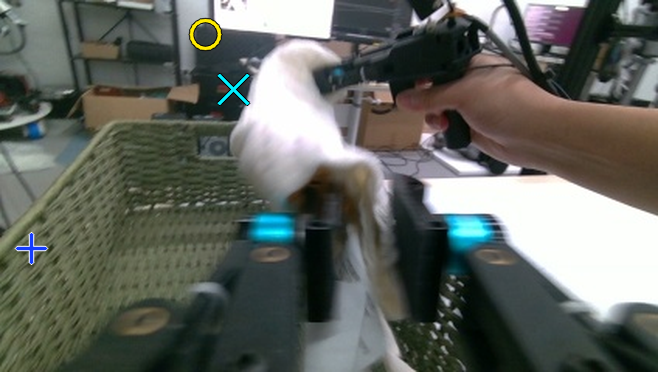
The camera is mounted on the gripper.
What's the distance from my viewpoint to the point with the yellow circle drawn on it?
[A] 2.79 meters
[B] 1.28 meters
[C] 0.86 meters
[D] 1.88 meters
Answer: A
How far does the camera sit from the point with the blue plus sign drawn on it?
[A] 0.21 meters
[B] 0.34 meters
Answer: A
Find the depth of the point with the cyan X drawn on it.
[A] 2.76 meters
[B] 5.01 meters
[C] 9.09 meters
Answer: A
